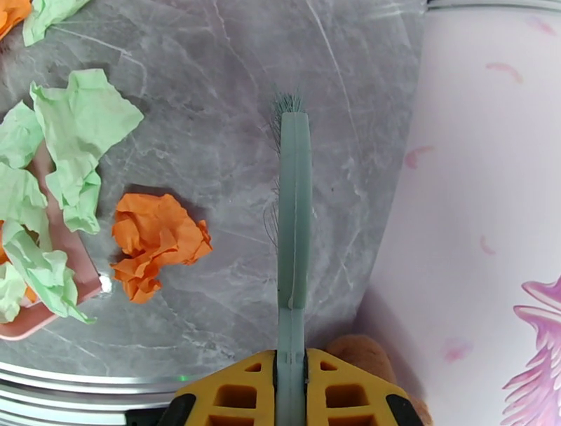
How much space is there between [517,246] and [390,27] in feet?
1.204

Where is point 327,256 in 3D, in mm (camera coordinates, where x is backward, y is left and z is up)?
(-360, -48, -51)

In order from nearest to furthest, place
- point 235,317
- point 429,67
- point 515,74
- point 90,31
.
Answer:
point 90,31
point 235,317
point 515,74
point 429,67

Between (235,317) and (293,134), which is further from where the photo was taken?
(235,317)

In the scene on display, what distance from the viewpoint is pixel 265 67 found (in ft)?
0.815

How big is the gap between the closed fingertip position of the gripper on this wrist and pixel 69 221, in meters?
0.183

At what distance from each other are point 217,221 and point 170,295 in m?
0.081

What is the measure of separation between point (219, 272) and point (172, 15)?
0.774 ft

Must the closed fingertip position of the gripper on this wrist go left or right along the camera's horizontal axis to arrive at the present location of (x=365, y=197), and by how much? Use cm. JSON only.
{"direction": "right", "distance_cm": 9.9}

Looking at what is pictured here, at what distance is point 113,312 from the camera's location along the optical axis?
8.40 inches

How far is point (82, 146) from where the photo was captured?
0.161m

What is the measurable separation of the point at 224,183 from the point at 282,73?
0.390 feet

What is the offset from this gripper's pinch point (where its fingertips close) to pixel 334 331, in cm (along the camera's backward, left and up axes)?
(-32.4, -6.8, -12.6)

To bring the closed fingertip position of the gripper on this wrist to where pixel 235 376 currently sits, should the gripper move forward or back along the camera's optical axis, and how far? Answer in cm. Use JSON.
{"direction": "back", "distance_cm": 1.8}

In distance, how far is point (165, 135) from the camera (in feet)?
0.697

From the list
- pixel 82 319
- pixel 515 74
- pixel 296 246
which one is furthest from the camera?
pixel 515 74

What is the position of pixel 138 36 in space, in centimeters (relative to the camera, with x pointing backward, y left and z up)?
(-17.3, 11.6, 13.7)

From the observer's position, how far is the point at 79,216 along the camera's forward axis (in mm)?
173

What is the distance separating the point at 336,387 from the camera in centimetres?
6.9

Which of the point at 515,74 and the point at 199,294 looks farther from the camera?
the point at 515,74

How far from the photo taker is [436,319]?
403mm

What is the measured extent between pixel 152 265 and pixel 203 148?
0.343 ft

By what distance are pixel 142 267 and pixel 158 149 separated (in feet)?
0.303

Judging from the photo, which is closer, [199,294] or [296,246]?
[296,246]

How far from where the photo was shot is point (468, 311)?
366 mm

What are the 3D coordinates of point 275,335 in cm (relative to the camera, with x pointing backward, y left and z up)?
(-33.9, 1.5, -14.8)

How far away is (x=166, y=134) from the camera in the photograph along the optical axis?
21.2 centimetres
